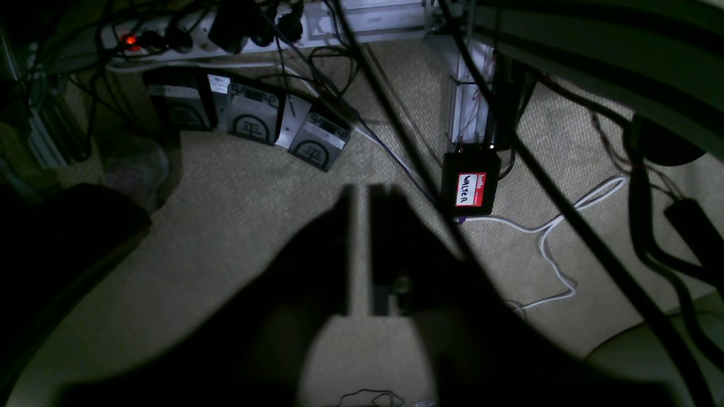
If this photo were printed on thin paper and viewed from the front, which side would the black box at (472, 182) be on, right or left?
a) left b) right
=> b)
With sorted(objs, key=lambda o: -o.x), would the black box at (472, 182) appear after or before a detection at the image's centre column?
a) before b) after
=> a)
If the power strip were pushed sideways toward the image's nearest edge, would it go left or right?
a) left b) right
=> a)
